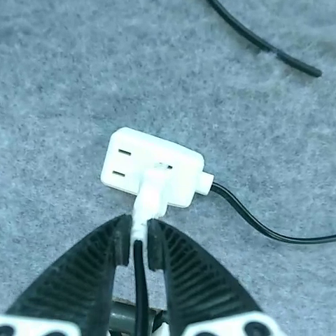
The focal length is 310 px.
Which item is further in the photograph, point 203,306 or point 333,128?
point 333,128

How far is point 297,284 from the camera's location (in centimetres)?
17.1

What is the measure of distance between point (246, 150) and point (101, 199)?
2.94 inches

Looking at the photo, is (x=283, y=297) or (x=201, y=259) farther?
(x=283, y=297)

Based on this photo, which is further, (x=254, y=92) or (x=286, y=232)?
(x=286, y=232)

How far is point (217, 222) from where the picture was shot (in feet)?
0.521

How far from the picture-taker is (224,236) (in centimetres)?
16.2

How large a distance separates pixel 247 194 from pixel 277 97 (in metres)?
0.047

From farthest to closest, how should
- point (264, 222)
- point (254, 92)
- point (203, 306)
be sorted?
point (264, 222)
point (254, 92)
point (203, 306)

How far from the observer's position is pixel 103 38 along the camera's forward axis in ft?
0.428

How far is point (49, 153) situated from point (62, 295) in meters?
0.083

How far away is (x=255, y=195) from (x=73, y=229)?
0.311ft

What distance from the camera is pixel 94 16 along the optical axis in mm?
128

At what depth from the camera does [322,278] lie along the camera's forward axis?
16.8 centimetres

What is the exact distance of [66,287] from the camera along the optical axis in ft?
0.287

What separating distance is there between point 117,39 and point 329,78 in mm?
88

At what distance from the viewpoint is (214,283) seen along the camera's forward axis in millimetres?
91

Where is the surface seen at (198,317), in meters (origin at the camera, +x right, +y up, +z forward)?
(0.008, -0.038, 0.081)

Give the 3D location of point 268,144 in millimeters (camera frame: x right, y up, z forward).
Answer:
(45, 10, 142)

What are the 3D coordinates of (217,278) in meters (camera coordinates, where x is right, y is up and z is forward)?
(0.014, -0.032, 0.093)

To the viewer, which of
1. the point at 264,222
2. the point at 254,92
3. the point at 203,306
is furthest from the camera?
the point at 264,222

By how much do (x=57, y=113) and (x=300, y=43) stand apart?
10.7 cm

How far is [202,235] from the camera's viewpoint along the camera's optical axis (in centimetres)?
16.2
